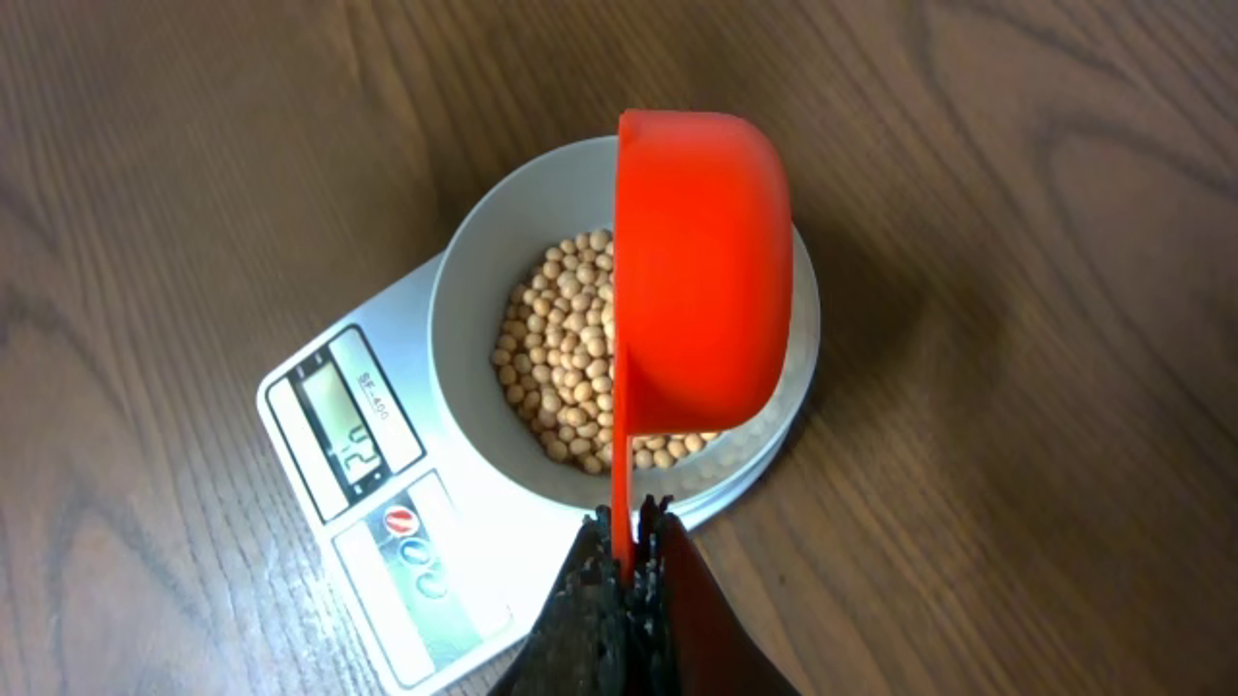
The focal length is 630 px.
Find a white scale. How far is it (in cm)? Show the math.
Position in the image: (445, 542)
Opposite edges: (333, 326), (507, 645)
Size in the image = √((507 - 333)² + (645 - 326)²) = 363 px
True size ≈ 15.0 cm
Depth = focal length × true size / size in the image = 630 × 15.0 / 363 = 26.0 cm
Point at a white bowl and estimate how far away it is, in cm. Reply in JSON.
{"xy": [548, 203], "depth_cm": 21.8}
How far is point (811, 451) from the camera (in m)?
0.255
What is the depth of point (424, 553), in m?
0.247
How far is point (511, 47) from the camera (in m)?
0.316
